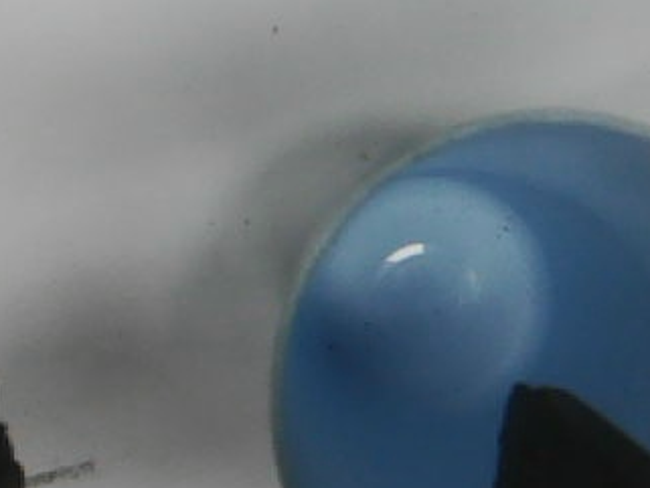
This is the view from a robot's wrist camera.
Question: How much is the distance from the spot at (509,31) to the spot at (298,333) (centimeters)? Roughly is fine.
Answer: Best guess: 8 cm.

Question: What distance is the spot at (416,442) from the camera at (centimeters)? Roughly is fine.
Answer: Maybe 21 cm.

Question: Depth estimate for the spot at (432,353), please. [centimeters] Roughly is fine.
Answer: 22 cm from the camera.

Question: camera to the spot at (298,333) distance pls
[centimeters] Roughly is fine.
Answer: It's about 21 cm away.

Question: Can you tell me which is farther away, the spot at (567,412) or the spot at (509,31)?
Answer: I think the spot at (509,31).

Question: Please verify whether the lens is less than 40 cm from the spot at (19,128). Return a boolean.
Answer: True

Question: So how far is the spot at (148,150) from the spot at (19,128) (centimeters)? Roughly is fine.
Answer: That's roughly 3 cm.

